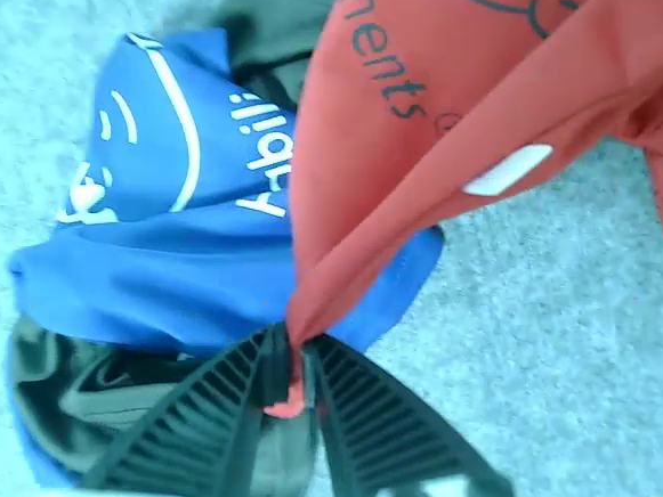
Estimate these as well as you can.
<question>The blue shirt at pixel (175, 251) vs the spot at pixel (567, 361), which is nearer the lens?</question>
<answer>blue shirt at pixel (175, 251)</answer>
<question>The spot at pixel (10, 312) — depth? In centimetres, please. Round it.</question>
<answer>30</answer>
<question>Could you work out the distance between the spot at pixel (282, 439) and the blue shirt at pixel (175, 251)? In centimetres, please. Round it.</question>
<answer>9</answer>
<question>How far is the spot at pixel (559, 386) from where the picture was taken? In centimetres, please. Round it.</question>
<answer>23</answer>
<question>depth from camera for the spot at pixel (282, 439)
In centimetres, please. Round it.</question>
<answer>22</answer>
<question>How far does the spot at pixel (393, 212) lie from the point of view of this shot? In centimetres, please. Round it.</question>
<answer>12</answer>
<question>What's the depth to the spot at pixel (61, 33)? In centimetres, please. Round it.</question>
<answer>26</answer>
